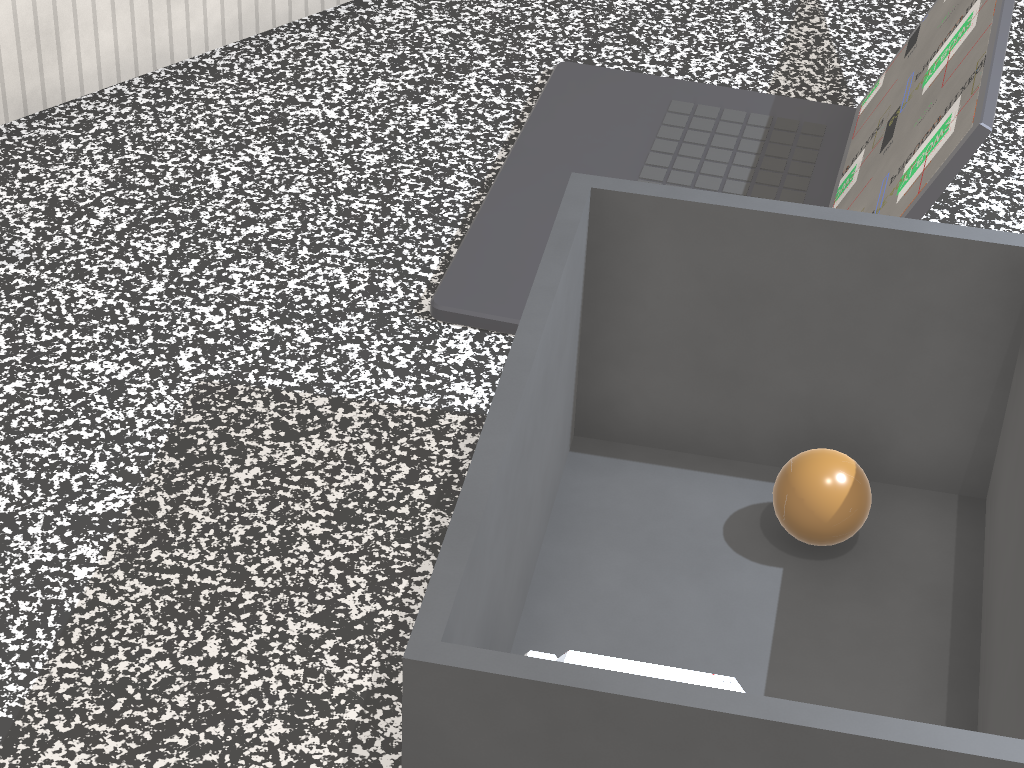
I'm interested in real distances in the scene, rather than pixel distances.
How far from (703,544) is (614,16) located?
0.622 metres

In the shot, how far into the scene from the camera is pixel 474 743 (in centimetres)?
86.9

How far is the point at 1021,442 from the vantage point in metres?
1.059

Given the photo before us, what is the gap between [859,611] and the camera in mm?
1127

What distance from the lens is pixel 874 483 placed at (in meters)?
1.213

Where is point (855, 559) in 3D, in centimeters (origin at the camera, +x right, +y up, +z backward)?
(18.5, -9.5, -116.0)

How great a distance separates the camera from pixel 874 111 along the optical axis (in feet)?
4.798

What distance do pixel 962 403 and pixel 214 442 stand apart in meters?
0.418

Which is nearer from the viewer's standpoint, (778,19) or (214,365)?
(214,365)

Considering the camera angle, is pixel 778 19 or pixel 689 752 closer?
pixel 689 752

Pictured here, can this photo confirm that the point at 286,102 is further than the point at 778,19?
No

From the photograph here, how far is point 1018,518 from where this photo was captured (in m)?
1.019

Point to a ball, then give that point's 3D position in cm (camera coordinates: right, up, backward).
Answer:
[822, 497], at (16.4, -6.0, -113.4)

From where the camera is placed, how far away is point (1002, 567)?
105.9cm

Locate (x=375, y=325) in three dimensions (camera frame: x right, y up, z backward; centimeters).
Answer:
(-8.4, 3.6, -132.3)

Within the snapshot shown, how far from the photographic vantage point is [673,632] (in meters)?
1.109

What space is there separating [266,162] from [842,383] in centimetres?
48.0

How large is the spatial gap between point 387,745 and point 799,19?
2.719 feet
